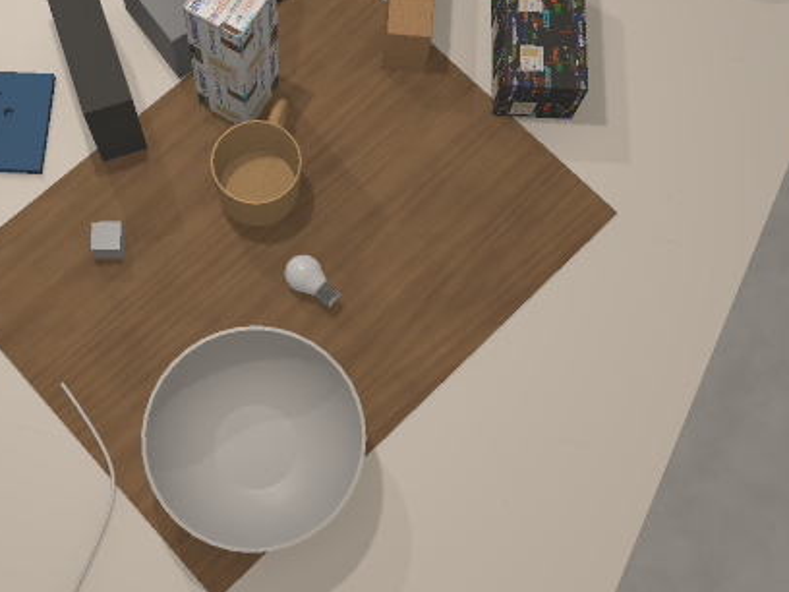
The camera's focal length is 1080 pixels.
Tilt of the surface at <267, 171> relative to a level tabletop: 0°
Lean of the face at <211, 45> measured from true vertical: 0°
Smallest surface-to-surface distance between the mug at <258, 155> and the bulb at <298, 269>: 4.0 cm
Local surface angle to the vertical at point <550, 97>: 1°
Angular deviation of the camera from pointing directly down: 17°
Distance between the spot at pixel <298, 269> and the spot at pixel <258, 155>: 12.5 cm
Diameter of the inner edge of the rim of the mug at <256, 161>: 7.3 cm
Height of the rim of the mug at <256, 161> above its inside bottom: 5.9 cm
